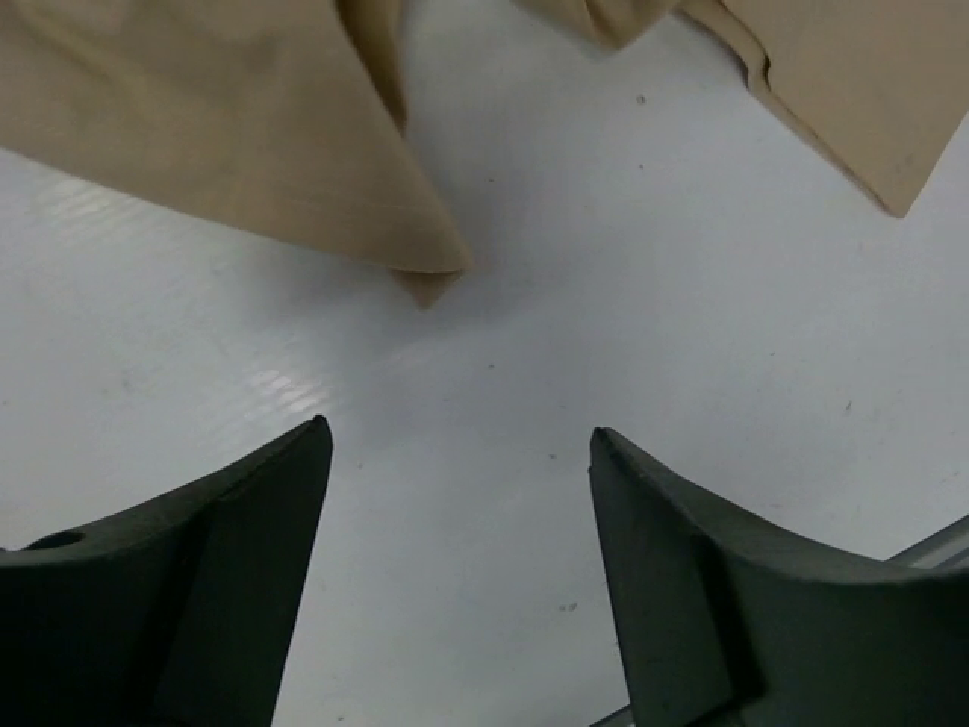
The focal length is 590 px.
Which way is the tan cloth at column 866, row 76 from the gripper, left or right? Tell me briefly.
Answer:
Easy: right.
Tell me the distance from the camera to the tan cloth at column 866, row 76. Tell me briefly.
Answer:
Close to 22.6 cm.
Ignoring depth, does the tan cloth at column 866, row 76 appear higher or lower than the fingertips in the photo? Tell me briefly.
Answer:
The tan cloth at column 866, row 76 is higher in the photo.
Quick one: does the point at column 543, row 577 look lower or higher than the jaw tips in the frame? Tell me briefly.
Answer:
The point at column 543, row 577 is lower in the frame.
